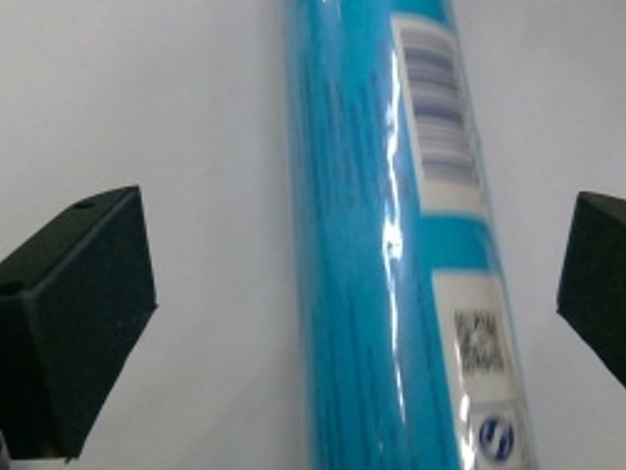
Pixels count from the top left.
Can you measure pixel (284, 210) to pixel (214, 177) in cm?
2.8 centimetres
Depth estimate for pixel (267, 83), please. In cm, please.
21.1 centimetres
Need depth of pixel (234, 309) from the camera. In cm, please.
18.6 centimetres
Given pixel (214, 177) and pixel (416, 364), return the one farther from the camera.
Pixel (214, 177)
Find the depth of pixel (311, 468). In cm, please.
13.7 centimetres
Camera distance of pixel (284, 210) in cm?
19.5 centimetres
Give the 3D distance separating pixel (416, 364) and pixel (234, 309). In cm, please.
8.0 centimetres
